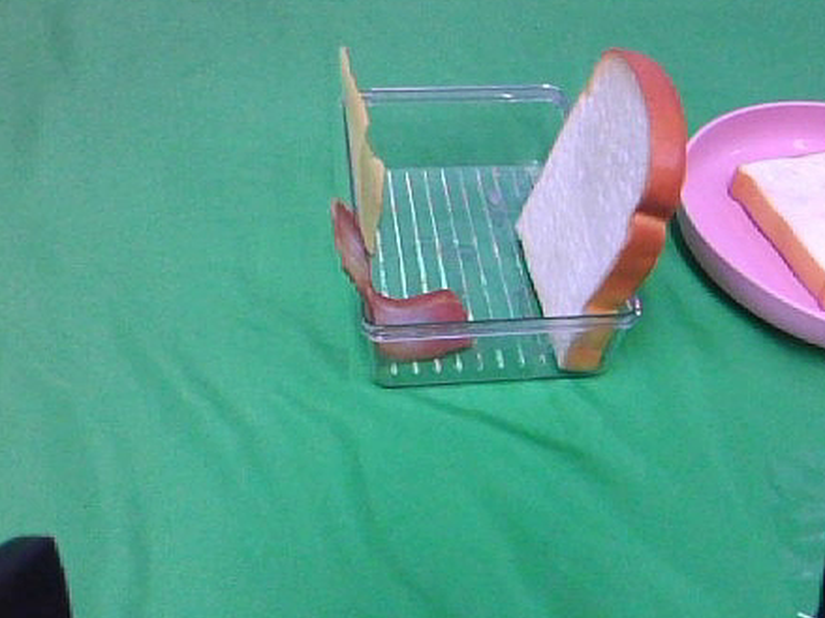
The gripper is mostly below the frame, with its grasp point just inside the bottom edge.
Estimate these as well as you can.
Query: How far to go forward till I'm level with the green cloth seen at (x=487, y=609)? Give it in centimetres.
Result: 22.3 centimetres
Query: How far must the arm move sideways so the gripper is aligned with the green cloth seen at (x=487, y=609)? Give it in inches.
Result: 0.9 inches right
